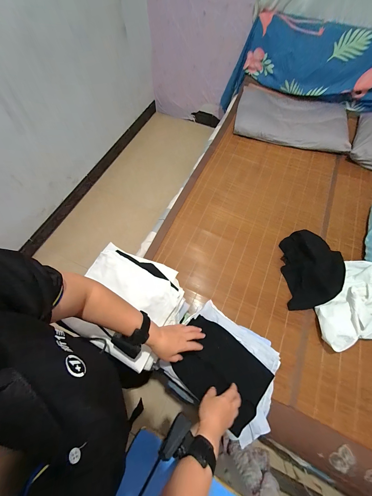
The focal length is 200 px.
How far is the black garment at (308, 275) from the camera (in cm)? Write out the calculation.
Opposite edges: (305, 229), (305, 310)
Actual size: about 36.1 cm
Size in pixels = 310 - 229 = 81 px
Distance = focal length * actual size / size in pixels = 200 * 36.1 / 81 = 89.1 cm
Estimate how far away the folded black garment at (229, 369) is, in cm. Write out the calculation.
Opposite edges: (187, 324), (264, 393)
Actual size: about 29.1 cm
Size in pixels = sqrt((264 - 187)^2 + (393 - 324)^2) = 103 px
Distance = focal length * actual size / size in pixels = 200 * 29.1 / 103 = 56.5 cm
